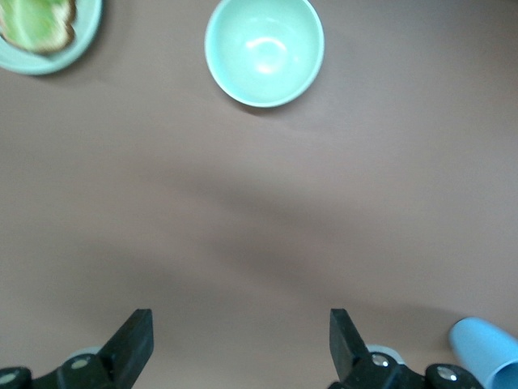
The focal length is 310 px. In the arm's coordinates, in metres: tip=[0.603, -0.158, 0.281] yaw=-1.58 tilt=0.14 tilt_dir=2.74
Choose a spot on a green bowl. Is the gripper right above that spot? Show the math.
Green bowl: at (263, 44)
Where the gripper would land: (265, 197)
Offset right in the image ≈ 0.001 m
Offset up in the image ≈ 0.201 m
Image right, in the arm's axes = (cos(yaw), sin(yaw)) = (cos(-1.58), sin(-1.58)) = (-0.009, -1.000)
Image up, in the arm's axes = (-sin(yaw), cos(yaw)) = (1.000, -0.009)
Move = offset right × image right + offset up × image up = 0.001 × (-0.009, -1.000) + 0.201 × (1.000, -0.009) = (0.201, -0.003) m
Target = tip + move = (0.603, -0.158) + (0.201, -0.003) = (0.804, -0.161) m
Length of the move = √(0.201² + (-0.003)²) = 0.201 m
Lined up (within 0.02 m)? 0.201 ≥ 0.02, so no
